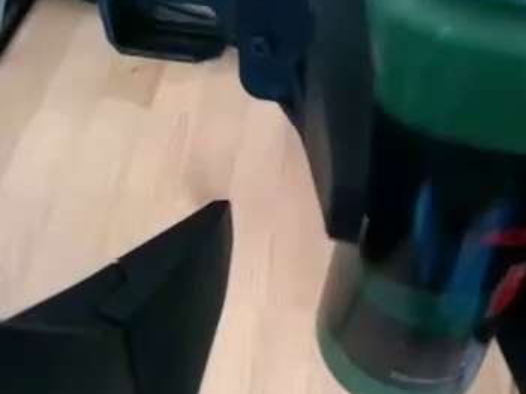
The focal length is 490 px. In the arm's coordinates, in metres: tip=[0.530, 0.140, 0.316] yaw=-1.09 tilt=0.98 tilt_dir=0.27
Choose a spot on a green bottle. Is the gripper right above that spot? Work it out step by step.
Green bottle: at (513, 38)
Where the gripper would land: (191, 392)
Error right in the image ~ -0.007 m, after correcting for the viewing angle (in raw pixels, the point is right of the landing spot)
Error up in the image ~ -0.005 m, after correcting for the viewing angle (in raw pixels, the point is above the landing spot)
Image right, in the arm's axes = (cos(yaw), sin(yaw)) = (cos(-1.09), sin(-1.09)) = (0.462, -0.887)
Image up, in the arm's axes = (-sin(yaw), cos(yaw)) = (0.887, 0.462)
Move = error right * image right + error up * image up = -0.007 * (0.462, -0.887) + (-0.005) * (0.887, 0.462) = (-0.008, 0.004) m
Target = tip + move = (0.530, 0.140) + (-0.008, 0.004) = (0.522, 0.144) m
Distance to move = sqrt((-0.008)**2 + 0.004**2) = 0.009 m
Lined up (within 0.02 m)? 0.009 < 0.02, so yes
